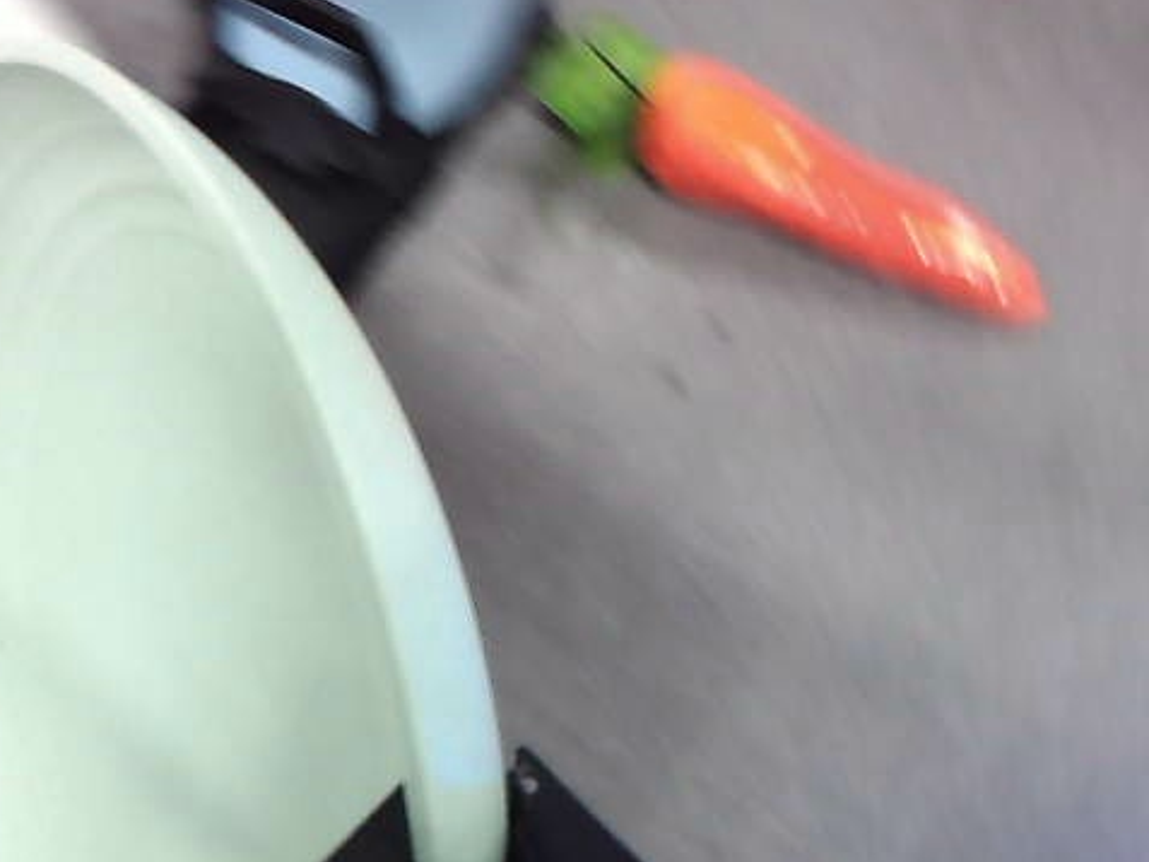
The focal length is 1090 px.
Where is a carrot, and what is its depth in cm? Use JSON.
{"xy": [721, 143], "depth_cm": 35.4}
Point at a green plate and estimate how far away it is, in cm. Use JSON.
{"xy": [181, 634], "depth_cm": 18.6}
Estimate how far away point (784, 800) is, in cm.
32.6
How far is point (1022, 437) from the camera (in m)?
0.34
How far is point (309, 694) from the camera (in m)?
0.16
